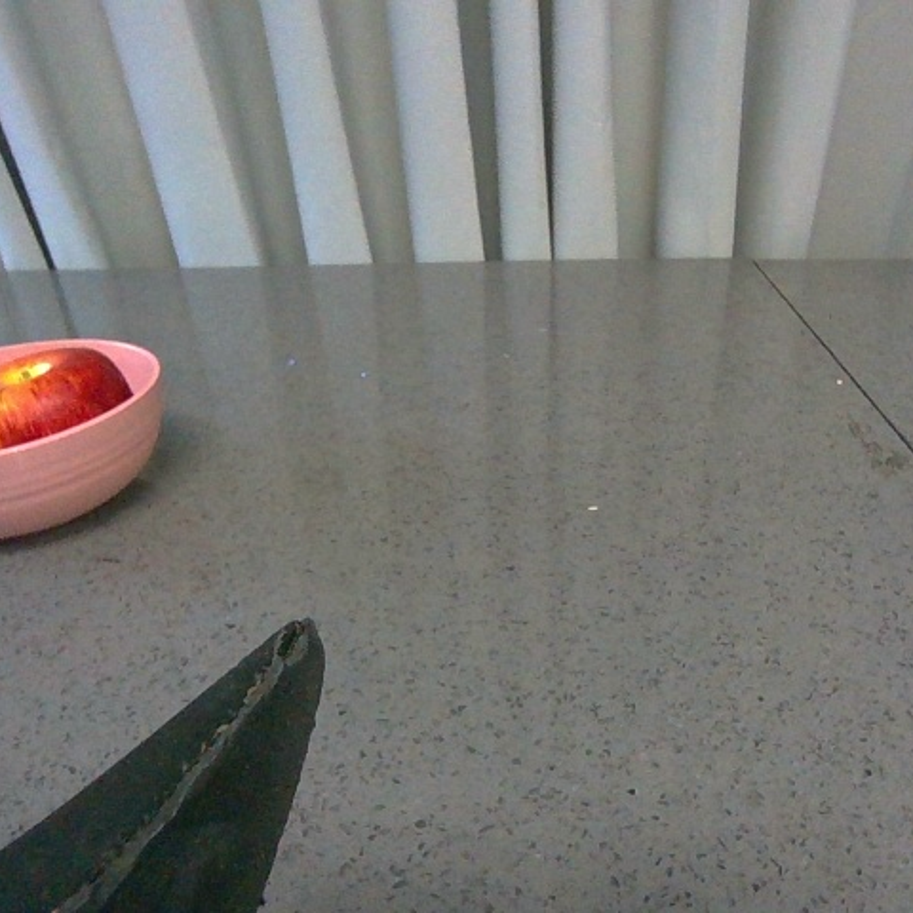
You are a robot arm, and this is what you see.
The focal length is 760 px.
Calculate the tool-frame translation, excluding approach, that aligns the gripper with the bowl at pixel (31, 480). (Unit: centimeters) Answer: 21.2 centimetres to the left, 8.4 centimetres down
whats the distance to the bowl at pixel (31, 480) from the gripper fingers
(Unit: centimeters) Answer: 29.0 centimetres
